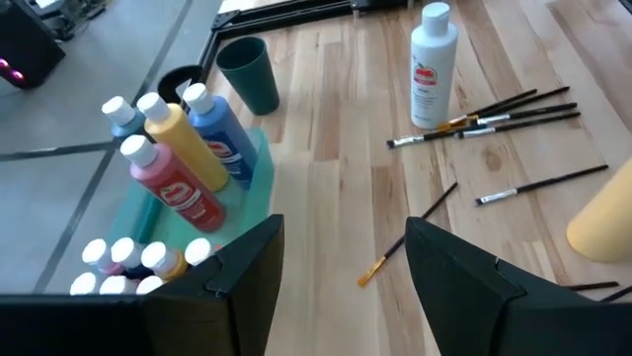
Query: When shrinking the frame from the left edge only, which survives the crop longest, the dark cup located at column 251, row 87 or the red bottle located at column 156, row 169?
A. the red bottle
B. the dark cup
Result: B
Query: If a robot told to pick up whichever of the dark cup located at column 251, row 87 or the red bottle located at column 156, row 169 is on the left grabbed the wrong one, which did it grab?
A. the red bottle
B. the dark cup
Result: B
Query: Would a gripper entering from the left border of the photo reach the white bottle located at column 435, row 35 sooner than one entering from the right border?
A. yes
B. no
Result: B
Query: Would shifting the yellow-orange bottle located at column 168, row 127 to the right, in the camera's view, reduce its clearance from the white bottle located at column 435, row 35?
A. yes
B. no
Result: A
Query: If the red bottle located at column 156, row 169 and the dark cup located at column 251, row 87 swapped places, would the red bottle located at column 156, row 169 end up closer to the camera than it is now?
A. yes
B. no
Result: B
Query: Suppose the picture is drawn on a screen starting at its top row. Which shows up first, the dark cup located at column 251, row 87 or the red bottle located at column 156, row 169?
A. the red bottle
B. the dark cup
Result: B
